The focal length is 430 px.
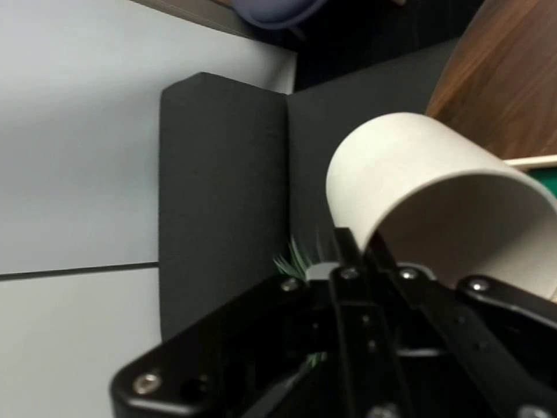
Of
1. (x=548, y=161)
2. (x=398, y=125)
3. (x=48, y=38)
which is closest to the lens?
(x=398, y=125)

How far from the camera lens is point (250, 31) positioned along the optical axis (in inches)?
68.33

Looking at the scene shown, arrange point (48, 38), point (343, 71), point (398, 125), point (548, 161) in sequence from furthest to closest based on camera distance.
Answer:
point (343, 71) → point (48, 38) → point (548, 161) → point (398, 125)

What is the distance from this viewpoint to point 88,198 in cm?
130.4

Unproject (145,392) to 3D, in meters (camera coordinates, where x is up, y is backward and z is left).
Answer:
(-0.035, -0.082, 0.026)

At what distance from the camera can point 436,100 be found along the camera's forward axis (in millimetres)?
457

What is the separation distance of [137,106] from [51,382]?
0.873 metres

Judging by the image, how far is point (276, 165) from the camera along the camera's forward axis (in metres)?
1.450

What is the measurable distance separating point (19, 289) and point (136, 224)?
0.388 meters

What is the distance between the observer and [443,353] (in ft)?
0.300

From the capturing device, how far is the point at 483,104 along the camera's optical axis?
42.3 cm

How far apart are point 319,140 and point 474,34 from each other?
3.106 feet

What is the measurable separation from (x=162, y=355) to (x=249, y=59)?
176.3 centimetres

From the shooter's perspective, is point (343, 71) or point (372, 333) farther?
point (343, 71)

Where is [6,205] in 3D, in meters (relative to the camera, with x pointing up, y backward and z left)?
(0.010, -1.153, 0.741)

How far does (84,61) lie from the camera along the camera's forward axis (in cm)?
128.9

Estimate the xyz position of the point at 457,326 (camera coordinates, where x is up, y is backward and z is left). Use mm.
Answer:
(-26, -95, -40)

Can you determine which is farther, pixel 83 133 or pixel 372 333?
pixel 83 133

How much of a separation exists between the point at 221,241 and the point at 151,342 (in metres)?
0.421

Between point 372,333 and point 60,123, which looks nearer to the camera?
point 372,333

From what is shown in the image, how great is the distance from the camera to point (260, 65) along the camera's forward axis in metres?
1.775

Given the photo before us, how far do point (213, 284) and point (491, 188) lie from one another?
1.188 m

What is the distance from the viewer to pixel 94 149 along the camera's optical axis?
1.317 m
